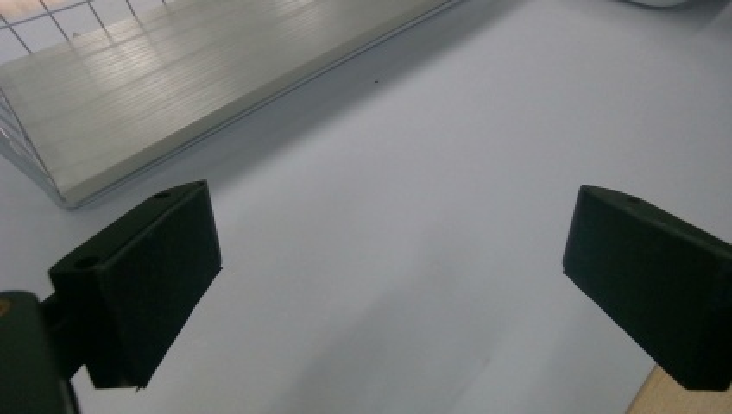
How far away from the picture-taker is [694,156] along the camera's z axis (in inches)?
8.37

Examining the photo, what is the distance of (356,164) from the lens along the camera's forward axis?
21.3 cm

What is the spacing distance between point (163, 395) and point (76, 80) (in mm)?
215

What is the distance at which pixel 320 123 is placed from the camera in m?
0.234

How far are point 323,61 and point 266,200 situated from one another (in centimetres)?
11.4

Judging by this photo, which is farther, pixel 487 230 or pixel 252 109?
pixel 252 109

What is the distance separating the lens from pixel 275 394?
143mm

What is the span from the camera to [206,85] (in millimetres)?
235

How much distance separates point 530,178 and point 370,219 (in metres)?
0.092

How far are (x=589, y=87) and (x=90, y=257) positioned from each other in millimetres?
288

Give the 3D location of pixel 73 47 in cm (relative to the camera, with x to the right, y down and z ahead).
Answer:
(-20.9, -11.5, 26.6)

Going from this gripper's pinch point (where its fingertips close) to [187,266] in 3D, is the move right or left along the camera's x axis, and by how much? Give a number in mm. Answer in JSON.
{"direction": "left", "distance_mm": 49}

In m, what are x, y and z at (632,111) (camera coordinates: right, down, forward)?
(0.169, -0.061, 0.236)

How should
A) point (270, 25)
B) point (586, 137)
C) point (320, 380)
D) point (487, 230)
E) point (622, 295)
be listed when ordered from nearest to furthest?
point (622, 295) < point (320, 380) < point (487, 230) < point (586, 137) < point (270, 25)

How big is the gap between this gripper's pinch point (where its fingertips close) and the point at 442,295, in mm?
70

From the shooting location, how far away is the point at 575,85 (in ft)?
0.829

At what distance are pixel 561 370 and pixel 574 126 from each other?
149 mm

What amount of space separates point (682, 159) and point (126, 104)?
1.075 ft

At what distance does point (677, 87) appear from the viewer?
9.86 inches

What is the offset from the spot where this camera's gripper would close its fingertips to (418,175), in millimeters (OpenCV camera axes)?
(19, -20, 96)

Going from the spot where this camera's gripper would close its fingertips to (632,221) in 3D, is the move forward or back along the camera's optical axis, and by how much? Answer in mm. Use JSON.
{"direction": "back", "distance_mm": 42}

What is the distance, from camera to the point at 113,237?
0.069m

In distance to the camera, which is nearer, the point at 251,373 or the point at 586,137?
the point at 251,373

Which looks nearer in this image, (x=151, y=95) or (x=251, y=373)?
(x=251, y=373)

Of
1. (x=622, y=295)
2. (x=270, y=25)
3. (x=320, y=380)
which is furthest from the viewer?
(x=270, y=25)

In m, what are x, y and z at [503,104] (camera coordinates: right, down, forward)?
(0.089, -0.067, 0.242)

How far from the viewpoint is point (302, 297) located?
0.166 m
